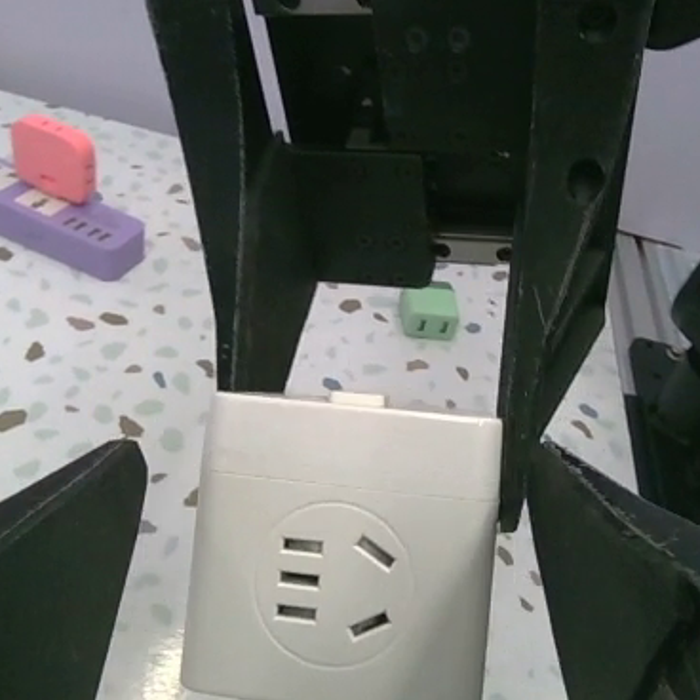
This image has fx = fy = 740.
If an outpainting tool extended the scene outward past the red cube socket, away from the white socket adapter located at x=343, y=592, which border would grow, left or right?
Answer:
Left.
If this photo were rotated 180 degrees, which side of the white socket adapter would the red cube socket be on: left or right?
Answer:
Right.
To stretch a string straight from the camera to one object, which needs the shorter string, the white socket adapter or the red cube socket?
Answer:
The white socket adapter.
